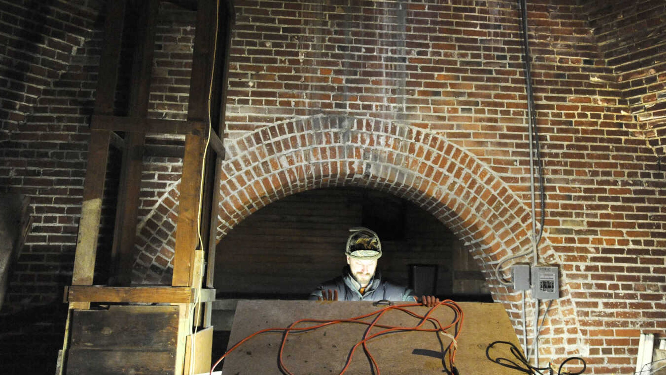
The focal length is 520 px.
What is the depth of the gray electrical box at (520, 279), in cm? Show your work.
Edges: (521, 264), (521, 291)
True size: about 22.8 cm
Apparent size = 291 - 264 = 27 px
Depth = focal length * true size / apparent size = 520 * 22.8 / 27 = 439.1 cm
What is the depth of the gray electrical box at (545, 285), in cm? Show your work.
Edges: (545, 265), (545, 300)
True size: about 28.7 cm
Apparent size = 300 - 265 = 35 px
Depth = focal length * true size / apparent size = 520 * 28.7 / 35 = 426.4 cm
